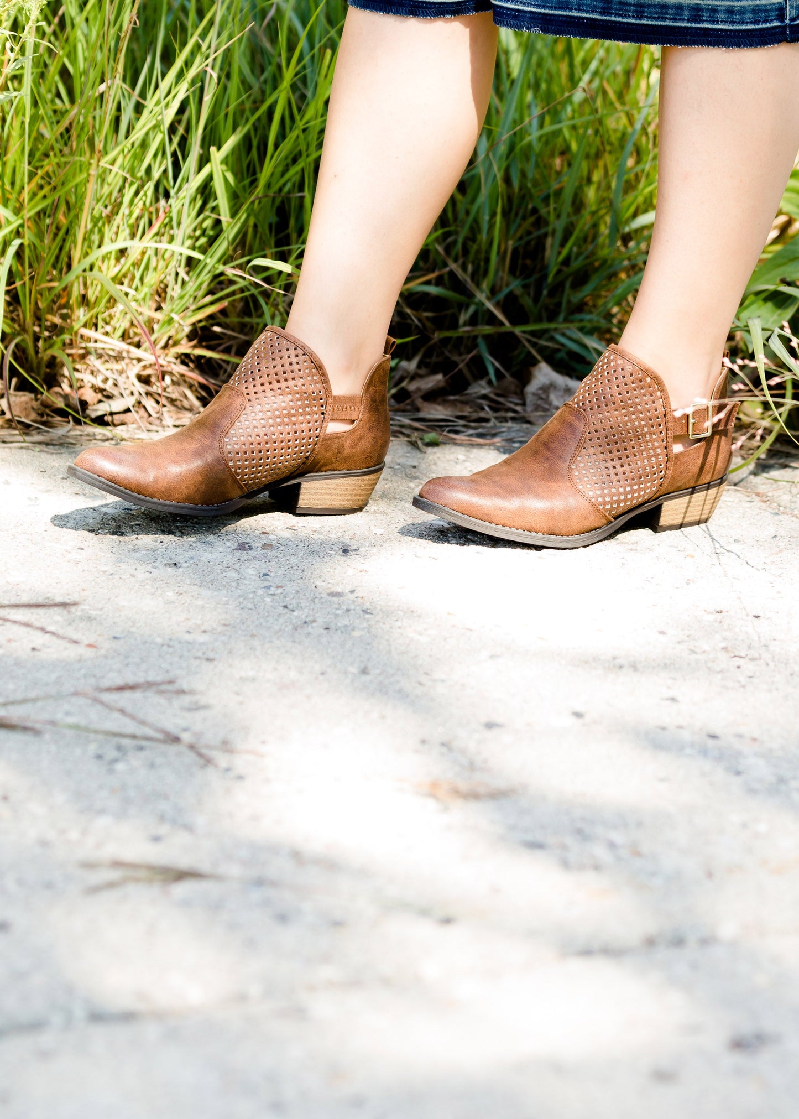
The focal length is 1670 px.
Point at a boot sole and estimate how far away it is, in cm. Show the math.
Location: (298, 494)
Endpoints: (72, 475), (371, 492)
Size in the image = √((371 − 72)² + (492 − 475)²) = 299 px
Real size ≈ 23.8 cm
Distance = focal length × real size / size in the image = 1670 × 23.8 / 299 = 132.9 cm
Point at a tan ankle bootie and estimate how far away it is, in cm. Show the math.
Location: (599, 464)
Endpoints: (417, 507), (733, 422)
Size in the image = √((733 − 417)² + (507 − 422)²) = 327 px
Real size ≈ 25.2 cm
Distance = focal length × real size / size in the image = 1670 × 25.2 / 327 = 128.7 cm
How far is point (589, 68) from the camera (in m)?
1.74
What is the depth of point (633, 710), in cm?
102.6
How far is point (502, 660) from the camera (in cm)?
107.5
